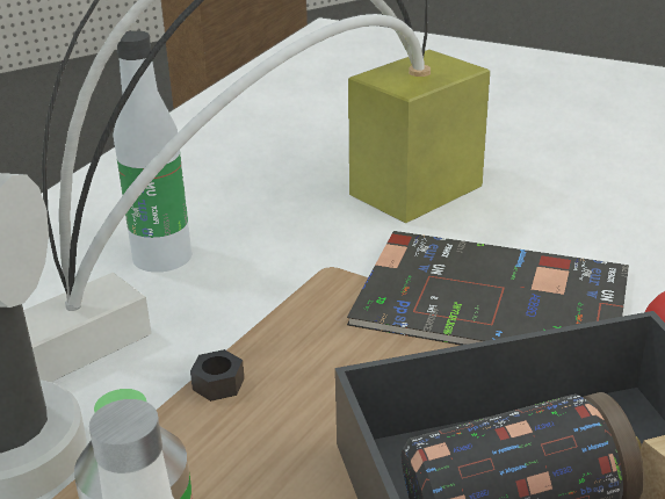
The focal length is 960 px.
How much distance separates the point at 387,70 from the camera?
1.029 meters

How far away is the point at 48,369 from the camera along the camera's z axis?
2.647 feet

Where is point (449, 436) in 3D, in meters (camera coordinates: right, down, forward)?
(0.076, 0.121, 0.619)

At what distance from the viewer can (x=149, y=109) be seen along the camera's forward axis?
885 mm

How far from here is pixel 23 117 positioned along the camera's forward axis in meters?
2.830

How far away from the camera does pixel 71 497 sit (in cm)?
70.2

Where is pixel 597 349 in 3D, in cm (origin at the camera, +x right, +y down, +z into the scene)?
(20.8, 7.9, 75.5)

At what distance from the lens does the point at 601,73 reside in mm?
1393

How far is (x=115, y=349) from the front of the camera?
848 mm

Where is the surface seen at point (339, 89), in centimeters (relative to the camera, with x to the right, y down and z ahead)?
(1.0, -22.4, 135.9)

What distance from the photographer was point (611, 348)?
2.486 feet

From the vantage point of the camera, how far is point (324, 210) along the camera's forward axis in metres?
1.062

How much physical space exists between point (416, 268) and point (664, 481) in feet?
1.188

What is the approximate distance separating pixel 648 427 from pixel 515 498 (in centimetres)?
20.2

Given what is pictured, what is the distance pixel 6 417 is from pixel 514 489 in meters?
0.355
